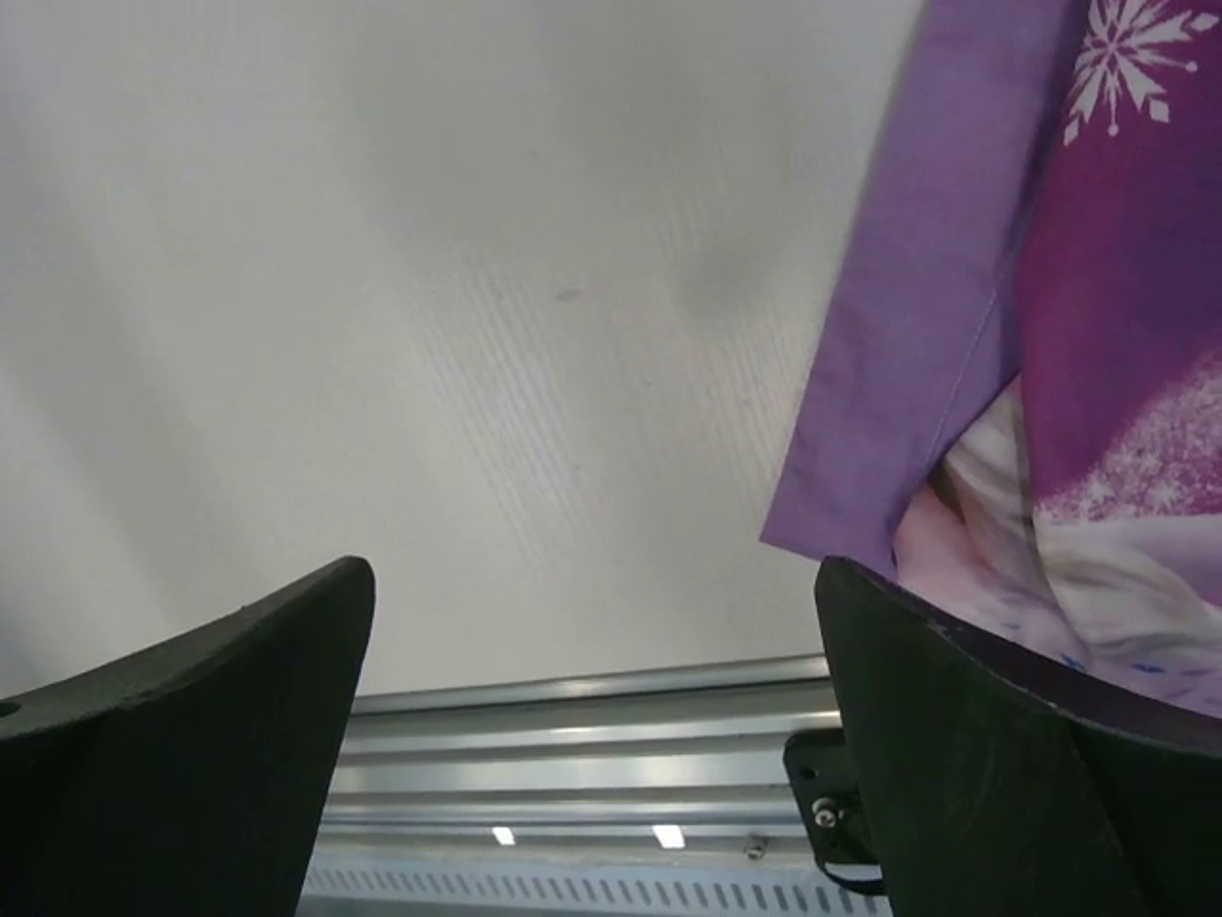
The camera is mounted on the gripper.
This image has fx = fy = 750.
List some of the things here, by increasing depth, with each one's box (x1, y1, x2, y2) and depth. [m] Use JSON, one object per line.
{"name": "purple cloth", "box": [1018, 0, 1222, 522], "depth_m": 0.214}
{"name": "purple cloth", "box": [762, 0, 1086, 575], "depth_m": 0.248}

